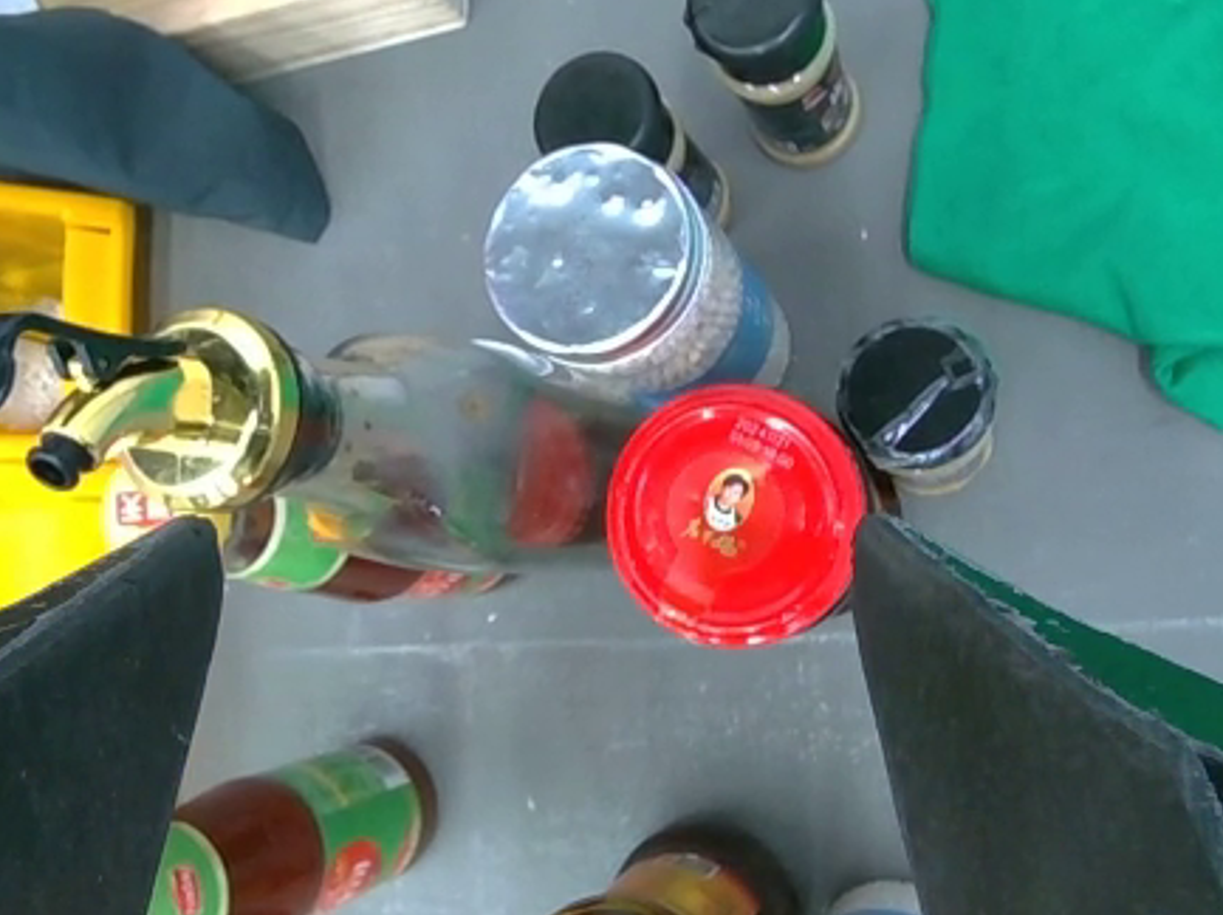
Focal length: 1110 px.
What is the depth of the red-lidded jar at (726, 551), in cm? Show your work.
Actual span ≈ 6.5 cm
Endpoints: (704, 643), (765, 391)
Span in the image = sqrt((765 - 704)^2 + (643 - 391)^2) = 259 px
Distance from the camera = focal length * actual span / span in the image = 1110 * 6.5 / 259 = 27.9 cm
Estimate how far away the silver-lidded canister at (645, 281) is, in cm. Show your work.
Actual span ≈ 5.3 cm
Endpoints: (594, 377), (690, 198)
Span in the image = sqrt((690 - 594)^2 + (377 - 198)^2) = 203 px
Distance from the camera = focal length * actual span / span in the image = 1110 * 5.3 / 203 = 29.0 cm
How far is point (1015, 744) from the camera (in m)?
0.094
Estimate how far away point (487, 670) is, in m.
0.439
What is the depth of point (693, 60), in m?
0.443
